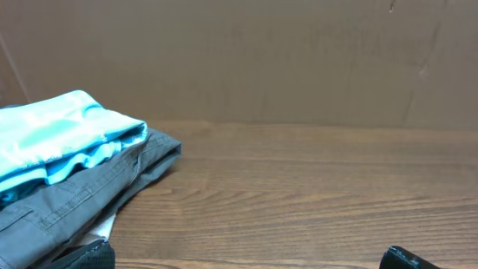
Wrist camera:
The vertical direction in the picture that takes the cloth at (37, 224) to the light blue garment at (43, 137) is up.
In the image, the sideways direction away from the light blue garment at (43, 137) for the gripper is right.
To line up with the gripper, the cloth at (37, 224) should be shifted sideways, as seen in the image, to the right.
